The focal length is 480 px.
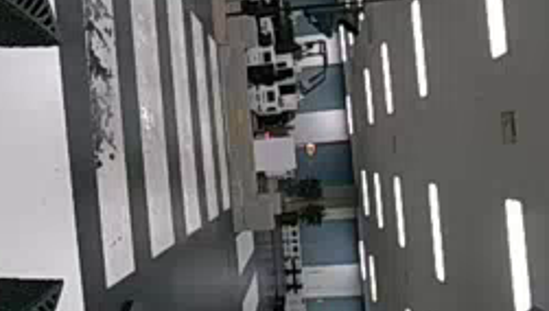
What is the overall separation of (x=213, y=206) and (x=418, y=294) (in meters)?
4.032

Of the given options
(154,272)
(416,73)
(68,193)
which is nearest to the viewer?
(68,193)

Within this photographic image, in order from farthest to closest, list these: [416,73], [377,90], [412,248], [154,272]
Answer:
[377,90] → [412,248] → [416,73] → [154,272]

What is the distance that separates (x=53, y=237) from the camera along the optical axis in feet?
1.732

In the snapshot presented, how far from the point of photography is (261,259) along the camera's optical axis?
9705mm

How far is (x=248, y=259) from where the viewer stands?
7603 millimetres

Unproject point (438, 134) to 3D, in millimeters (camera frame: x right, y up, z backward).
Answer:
(1965, 251, -5978)

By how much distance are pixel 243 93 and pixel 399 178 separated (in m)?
3.060

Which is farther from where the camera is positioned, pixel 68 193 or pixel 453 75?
pixel 453 75

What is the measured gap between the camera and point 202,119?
5060 mm

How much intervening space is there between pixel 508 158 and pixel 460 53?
138.0 centimetres

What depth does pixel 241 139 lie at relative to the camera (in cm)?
737.1

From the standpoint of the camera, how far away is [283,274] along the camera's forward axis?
13745 mm

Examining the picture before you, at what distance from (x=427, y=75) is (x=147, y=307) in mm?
4699

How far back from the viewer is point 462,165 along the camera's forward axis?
16.919 ft

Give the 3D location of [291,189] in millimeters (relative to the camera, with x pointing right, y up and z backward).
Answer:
(447, -958, -13505)

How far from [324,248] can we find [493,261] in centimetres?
923.7

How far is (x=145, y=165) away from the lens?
10.112 feet

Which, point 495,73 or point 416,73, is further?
point 416,73

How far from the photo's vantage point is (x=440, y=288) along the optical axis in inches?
249.59

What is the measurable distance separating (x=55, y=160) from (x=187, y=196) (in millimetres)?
3627

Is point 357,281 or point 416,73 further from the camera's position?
point 357,281

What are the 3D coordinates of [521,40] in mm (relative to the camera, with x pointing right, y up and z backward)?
(1793, 841, -3659)
